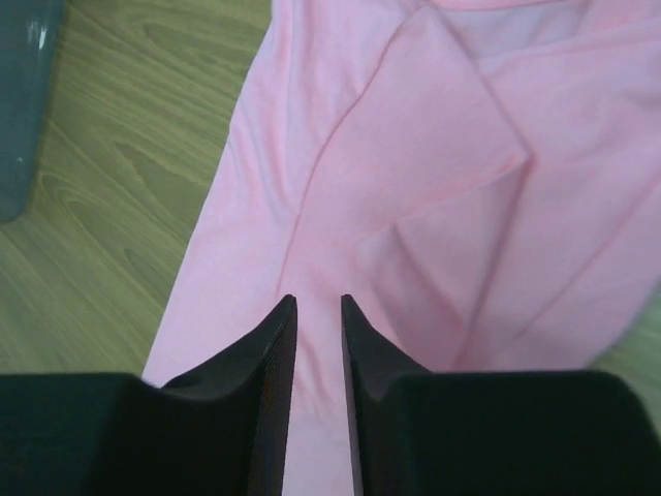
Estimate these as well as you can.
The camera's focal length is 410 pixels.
Prompt: Work out how far the pink cloth at pixel <444, 160> is from the camera's viewpoint. (Unit: cm) Format: JSON
Response: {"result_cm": 19.8}

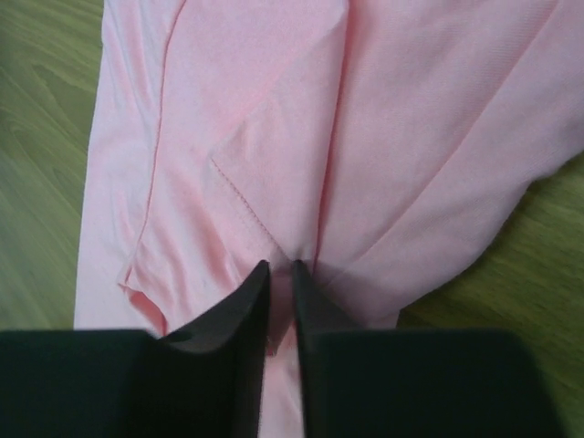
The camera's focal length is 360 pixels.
Prompt: Work out how far the pink cloth at pixel <363, 139> is from the camera's viewpoint. (Unit: cm) Format: JSON
Response: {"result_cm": 12.1}

